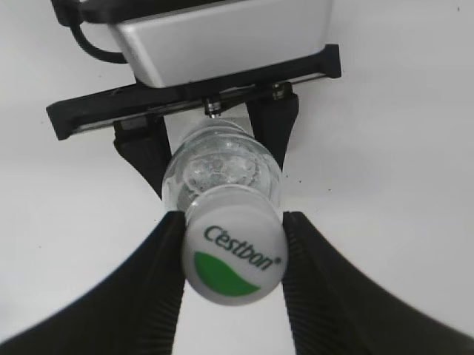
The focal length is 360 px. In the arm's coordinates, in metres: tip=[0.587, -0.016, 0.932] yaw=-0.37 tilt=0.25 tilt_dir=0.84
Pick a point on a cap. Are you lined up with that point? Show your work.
Cap: at (234, 253)
Going straight down, the gripper lands at: (235, 240)
Offset right in the image ≈ -0.002 m
Offset up in the image ≈ 0.003 m
Image right, in the arm's axes = (cos(yaw), sin(yaw)) = (cos(-0.37), sin(-0.37)) = (0.932, -0.362)
Image up, in the arm's axes = (-sin(yaw), cos(yaw)) = (0.362, 0.932)
Move = offset right * image right + offset up * image up = -0.002 * (0.932, -0.362) + 0.003 * (0.362, 0.932) = (-0.001, 0.004) m
Goal = tip + move = (0.587, -0.016) + (-0.001, 0.004) = (0.586, -0.012) m
Distance to move = sqrt((-0.001)^2 + 0.004^2) = 0.004 m
Lined up (within 0.02 m)? 0.004 < 0.02, so yes
